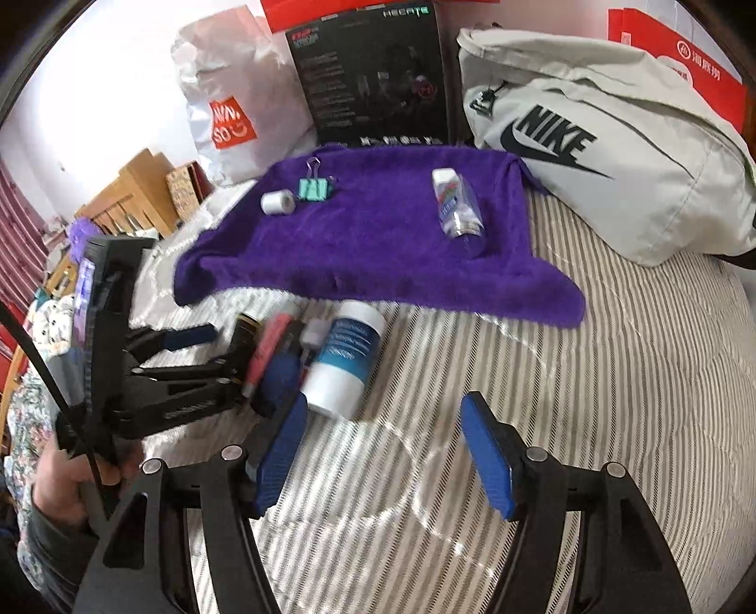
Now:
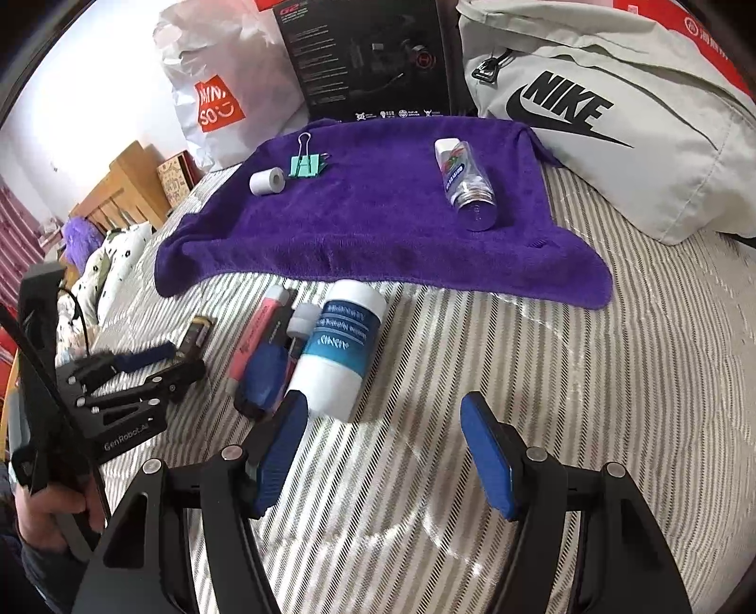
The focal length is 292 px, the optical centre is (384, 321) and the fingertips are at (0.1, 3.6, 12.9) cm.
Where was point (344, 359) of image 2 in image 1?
[349, 367]
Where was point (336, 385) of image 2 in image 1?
[342, 389]
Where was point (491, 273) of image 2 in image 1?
[477, 298]
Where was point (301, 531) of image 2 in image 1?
[307, 513]
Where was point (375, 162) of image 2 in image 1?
[379, 189]
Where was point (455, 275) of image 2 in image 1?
[446, 299]
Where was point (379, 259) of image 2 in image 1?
[381, 283]
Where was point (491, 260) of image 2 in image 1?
[477, 286]
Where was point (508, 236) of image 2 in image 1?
[493, 265]
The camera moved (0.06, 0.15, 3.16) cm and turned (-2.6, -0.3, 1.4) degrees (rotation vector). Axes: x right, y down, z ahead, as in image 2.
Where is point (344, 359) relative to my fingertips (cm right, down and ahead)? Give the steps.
Same point in image 1: (349, 367)
Lens distortion: small
Without the rotation = (349, 367) rotated by (2.6, 0.3, -1.4) degrees = (352, 354)
Shift in x = 352 - 344 = 8 px, too small to triangulate
Estimated depth ≈ 14.3 cm
Right of the camera = (x - centre x) · depth / focal length = (344 - 384) · 14.3 / 292 = -2.0 cm
Down from the camera = (y - centre y) · depth / focal length = (359 - 321) · 14.3 / 292 = 1.9 cm
Offset = (right, down, depth) - fingertips = (-2.0, 1.9, 14.3) - (0.1, 3.6, 12.9) = (-2.1, -1.7, 1.4) cm
Would the fingertips close on that exact spot? no
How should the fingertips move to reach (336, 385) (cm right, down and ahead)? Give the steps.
Same point in image 1: (342, 389)
Lens distortion: too large to triangulate
Estimated depth ≈ 13.9 cm
Right of the camera = (x - centre x) · depth / focal length = (336 - 384) · 13.9 / 292 = -2.3 cm
Down from the camera = (y - centre y) · depth / focal length = (385 - 321) · 13.9 / 292 = 3.0 cm
Offset = (right, down, depth) - fingertips = (-2.3, 3.0, 13.9) - (0.1, 3.6, 12.9) = (-2.4, -0.6, 1.0) cm
Would the fingertips close on that exact spot? maybe
